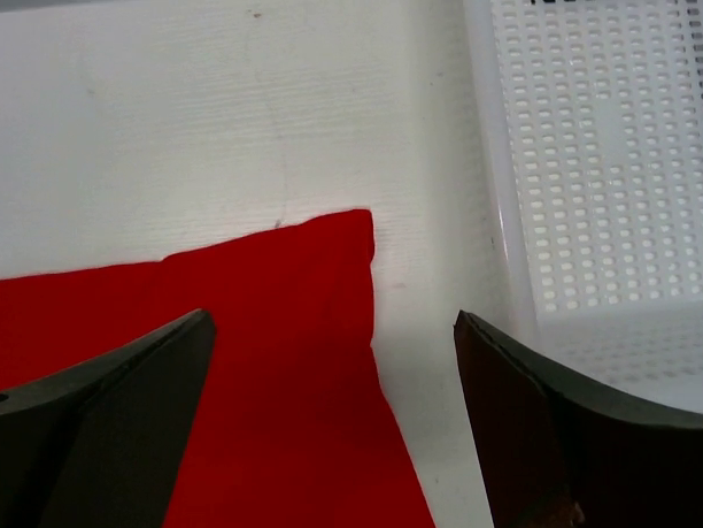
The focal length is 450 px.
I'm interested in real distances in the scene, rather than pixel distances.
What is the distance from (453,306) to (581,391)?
0.790ft

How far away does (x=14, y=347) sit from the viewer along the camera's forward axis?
300 mm

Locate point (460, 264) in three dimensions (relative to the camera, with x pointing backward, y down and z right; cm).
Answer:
(-32.3, 0.0, 7.8)

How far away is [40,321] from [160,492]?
254mm

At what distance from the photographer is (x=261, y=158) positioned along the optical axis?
321 mm

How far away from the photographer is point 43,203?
12.25 inches

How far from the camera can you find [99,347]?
11.91 inches

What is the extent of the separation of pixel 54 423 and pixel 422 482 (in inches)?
11.41

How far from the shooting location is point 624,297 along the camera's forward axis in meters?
0.324

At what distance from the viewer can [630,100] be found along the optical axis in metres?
0.334

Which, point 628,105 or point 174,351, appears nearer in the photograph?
point 174,351

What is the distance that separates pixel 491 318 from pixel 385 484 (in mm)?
138

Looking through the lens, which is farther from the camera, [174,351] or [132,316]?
[132,316]

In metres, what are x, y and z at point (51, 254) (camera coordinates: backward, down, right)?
(-0.309, -0.006, -0.208)

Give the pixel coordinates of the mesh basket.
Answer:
(605,161)

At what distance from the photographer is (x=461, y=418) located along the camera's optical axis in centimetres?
31.5

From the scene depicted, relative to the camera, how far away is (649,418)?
6.4 centimetres
